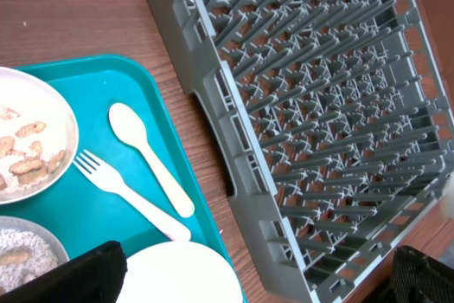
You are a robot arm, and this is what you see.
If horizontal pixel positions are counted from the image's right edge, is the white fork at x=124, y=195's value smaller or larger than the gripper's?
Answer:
larger
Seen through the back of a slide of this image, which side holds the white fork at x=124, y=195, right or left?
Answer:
right
